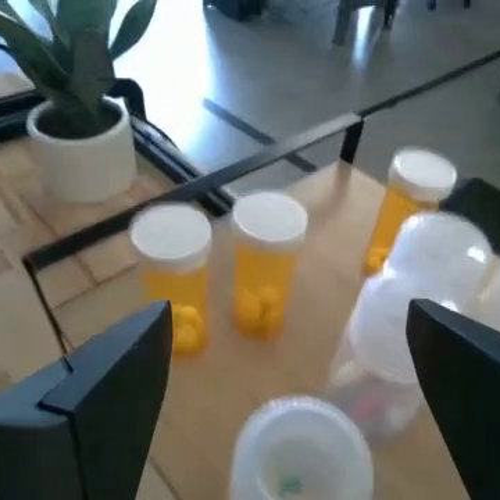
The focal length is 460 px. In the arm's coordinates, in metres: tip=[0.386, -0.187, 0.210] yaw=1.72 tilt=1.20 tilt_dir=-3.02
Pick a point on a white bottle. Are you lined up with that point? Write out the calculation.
White bottle: at (438, 259)
Going straight down, the gripper lands: below the image
Offset right in the image ≈ 0.051 m
Offset up in the image ≈ 0.045 m
Image right, in the arm's axes = (cos(yaw), sin(yaw)) = (cos(1.72), sin(1.72)) = (-0.149, 0.989)
Image up, in the arm's axes = (-sin(yaw), cos(yaw)) = (-0.989, -0.149)
Move = offset right · image right + offset up · image up = 0.051 · (-0.149, 0.989) + 0.045 · (-0.989, -0.149) = (-0.052, 0.044) m
Target = tip + move = (0.386, -0.187) + (-0.052, 0.044) = (0.334, -0.143) m
Length of the move = √((-0.052)² + 0.044²) = 0.068 m
Lined up (within 0.02 m)? 0.068 ≥ 0.02, so no
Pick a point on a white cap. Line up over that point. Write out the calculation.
White cap: at (422, 171)
Going straight down, the gripper lands: below the image
Offset right in the image ≈ 0.057 m
Offset up in the image ≈ 0.092 m
Image right, in the arm's axes = (cos(yaw), sin(yaw)) = (cos(1.72), sin(1.72)) = (-0.149, 0.989)
Image up, in the arm's axes = (-sin(yaw), cos(yaw)) = (-0.989, -0.149)
Move = offset right · image right + offset up · image up = 0.057 · (-0.149, 0.989) + 0.092 · (-0.989, -0.149) = (-0.099, 0.043) m
Target = tip + move = (0.386, -0.187) + (-0.099, 0.043) = (0.287, -0.144) m
Length of the move = √((-0.099)² + 0.043²) = 0.108 m
Already lined up (within 0.02 m)? 0.108 ≥ 0.02, so no
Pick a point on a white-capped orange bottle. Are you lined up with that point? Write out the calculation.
White-capped orange bottle: at (170, 228)
Going straight down, the gripper lands: below the image
Offset right in the image ≈ -0.039 m
Offset up in the image ≈ 0.047 m
Image right, in the arm's axes = (cos(yaw), sin(yaw)) = (cos(1.72), sin(1.72)) = (-0.149, 0.989)
Image up, in the arm's axes = (-sin(yaw), cos(yaw)) = (-0.989, -0.149)
Move = offset right · image right + offset up · image up = -0.039 · (-0.149, 0.989) + 0.047 · (-0.989, -0.149) = (-0.041, -0.046) m
Target = tip + move = (0.386, -0.187) + (-0.041, -0.046) = (0.345, -0.233) m
Length of the move = √((-0.041)² + (-0.046)²) = 0.062 m
Lined up (within 0.02 m)? 0.062 ≥ 0.02, so no
